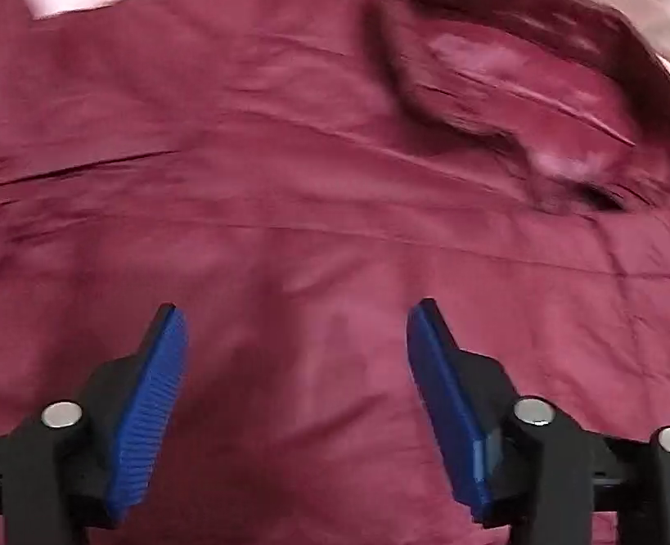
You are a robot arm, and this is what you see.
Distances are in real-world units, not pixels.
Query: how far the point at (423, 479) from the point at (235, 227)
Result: Close to 12.9 centimeters.
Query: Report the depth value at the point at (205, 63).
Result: Roughly 24.3 centimeters.
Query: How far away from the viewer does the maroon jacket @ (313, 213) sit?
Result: Roughly 22.5 centimeters.
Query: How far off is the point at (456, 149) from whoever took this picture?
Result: It's roughly 26.1 centimeters from the lens.
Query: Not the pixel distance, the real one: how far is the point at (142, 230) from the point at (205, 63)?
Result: Close to 10.2 centimeters.
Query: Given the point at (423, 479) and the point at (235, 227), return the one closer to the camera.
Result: Closer: the point at (423, 479)
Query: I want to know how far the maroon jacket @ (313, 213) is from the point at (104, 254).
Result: About 9.3 centimeters, straight-line.
